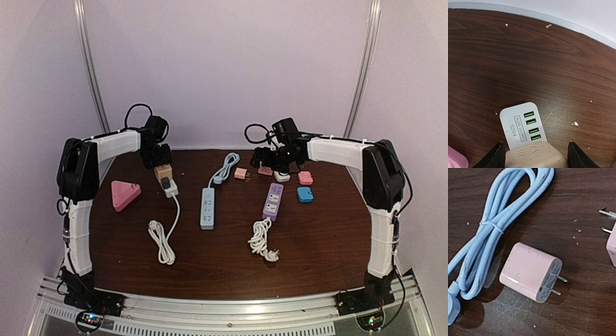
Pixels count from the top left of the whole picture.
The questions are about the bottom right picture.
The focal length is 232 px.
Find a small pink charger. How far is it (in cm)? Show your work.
Position in the image: (528, 270)
Opposite edges: (506, 259), (555, 284)
Span in pixels = √((555 - 506)² + (284 - 259)²) = 55 px
True span ≈ 4.9 cm
Depth = focal length × true span / span in pixels = 232 × 4.9 / 55 = 20.7 cm
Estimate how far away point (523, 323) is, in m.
0.22
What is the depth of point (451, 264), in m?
0.23
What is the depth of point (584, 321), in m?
0.20
